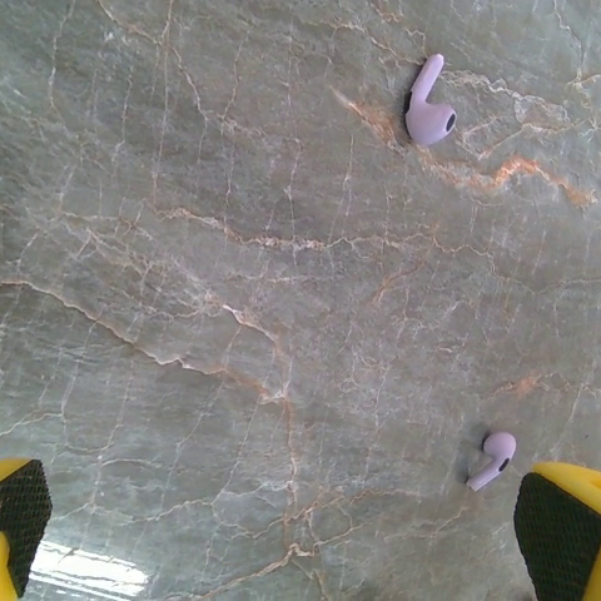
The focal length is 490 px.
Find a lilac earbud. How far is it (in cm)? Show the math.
Position in the image: (500, 445)
Endpoints: (478, 490), (506, 432)
Apparent size = √((506 - 478)² + (490 - 432)²) = 64 px
Real size ≈ 3.1 cm
Distance from the camera = focal length × real size / apparent size = 490 × 3.1 / 64 = 23.7 cm
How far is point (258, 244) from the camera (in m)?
0.156
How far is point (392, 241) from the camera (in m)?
0.187
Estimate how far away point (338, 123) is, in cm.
16.4
